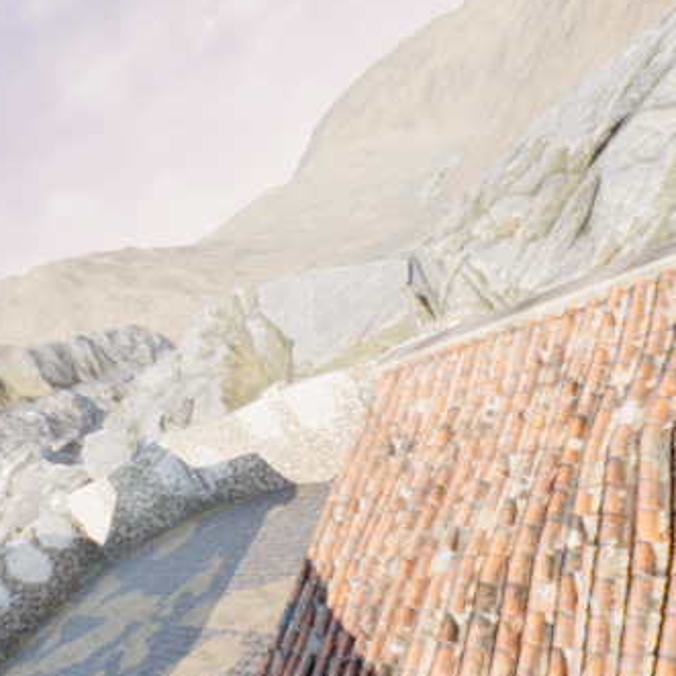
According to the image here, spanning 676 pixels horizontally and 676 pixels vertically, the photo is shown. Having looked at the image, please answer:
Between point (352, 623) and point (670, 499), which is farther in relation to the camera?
point (352, 623)

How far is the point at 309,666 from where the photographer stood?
4.80 m

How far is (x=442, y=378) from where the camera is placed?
6.48 m

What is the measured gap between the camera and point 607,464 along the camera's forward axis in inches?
172

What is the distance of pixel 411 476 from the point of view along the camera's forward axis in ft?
18.6

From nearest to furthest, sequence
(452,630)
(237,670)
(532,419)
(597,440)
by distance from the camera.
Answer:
(452,630) → (597,440) → (532,419) → (237,670)

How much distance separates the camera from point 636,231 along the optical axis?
1295 cm

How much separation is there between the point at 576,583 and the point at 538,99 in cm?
8234

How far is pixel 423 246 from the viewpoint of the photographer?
17739mm

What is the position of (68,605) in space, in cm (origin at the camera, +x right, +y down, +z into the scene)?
(-979, 971, 2137)

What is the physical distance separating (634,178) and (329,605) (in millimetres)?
11077

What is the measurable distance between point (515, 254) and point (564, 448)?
35.3ft

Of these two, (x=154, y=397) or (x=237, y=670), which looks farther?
(x=154, y=397)

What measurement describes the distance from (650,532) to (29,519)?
31608 millimetres

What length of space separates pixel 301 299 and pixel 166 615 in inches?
536

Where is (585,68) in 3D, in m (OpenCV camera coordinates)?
(22.58, -24.70, 72.29)

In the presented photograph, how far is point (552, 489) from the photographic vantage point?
453 cm

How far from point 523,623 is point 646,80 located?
1521 centimetres

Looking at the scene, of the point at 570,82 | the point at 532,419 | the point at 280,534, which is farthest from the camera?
the point at 570,82

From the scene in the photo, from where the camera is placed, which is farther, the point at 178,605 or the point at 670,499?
the point at 178,605

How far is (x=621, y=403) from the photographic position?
15.7 ft

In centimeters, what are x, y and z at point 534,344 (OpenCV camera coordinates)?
(161, 11, 598)

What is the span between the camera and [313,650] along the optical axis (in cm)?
489
